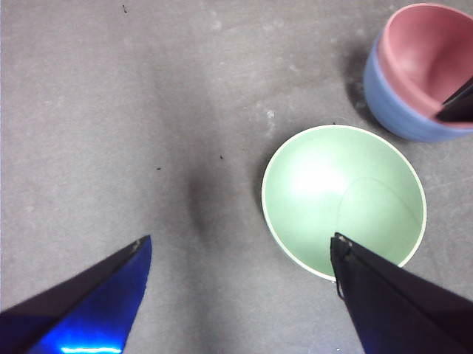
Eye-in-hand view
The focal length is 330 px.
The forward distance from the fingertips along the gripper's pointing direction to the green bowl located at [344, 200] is 23.3 cm.
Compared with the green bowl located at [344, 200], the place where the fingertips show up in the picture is lower.
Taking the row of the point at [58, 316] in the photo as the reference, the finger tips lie above it.
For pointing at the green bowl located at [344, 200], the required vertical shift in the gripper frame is down.
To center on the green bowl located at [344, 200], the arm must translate right.
